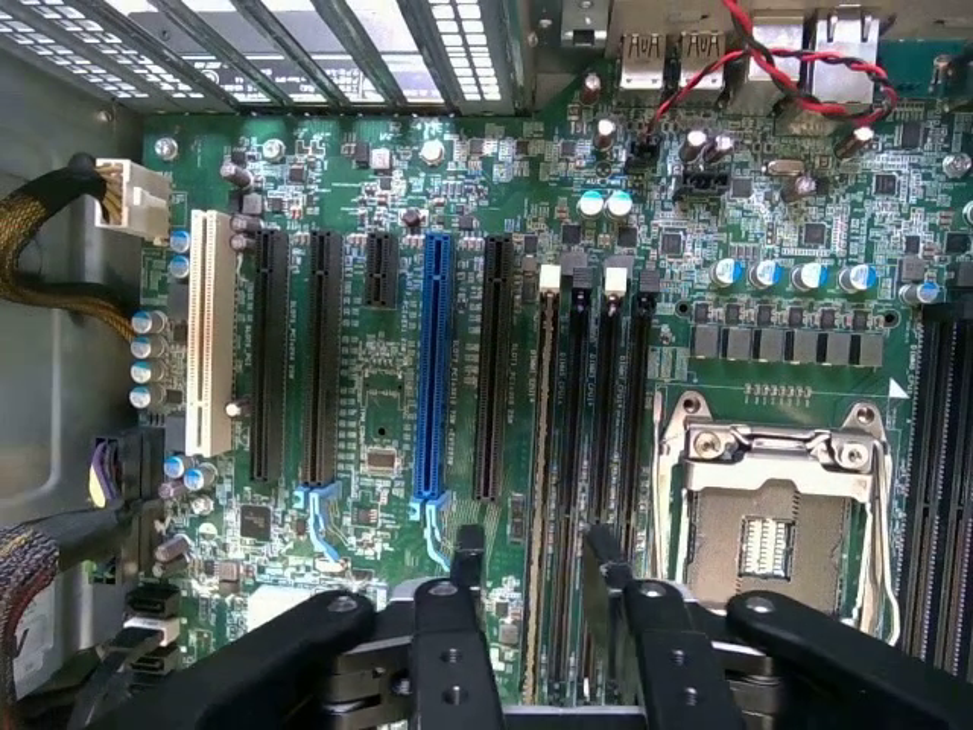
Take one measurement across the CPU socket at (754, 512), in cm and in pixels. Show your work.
True span ≈ 7.5 cm
Endpoints: (654, 506), (888, 520)
Span in the image = √((888 - 654)² + (520 - 506)²) = 234 px
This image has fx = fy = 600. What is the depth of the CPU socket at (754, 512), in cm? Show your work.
Depth = focal length × true span / span in the image = 600 × 7.5 / 234 = 19.2 cm
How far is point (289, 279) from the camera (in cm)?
21.6
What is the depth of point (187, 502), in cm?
22.6
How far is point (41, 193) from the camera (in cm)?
15.9
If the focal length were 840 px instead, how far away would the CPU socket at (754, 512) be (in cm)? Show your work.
Depth = focal length × true span / span in the image = 840 × 7.5 / 234 = 26.9 cm
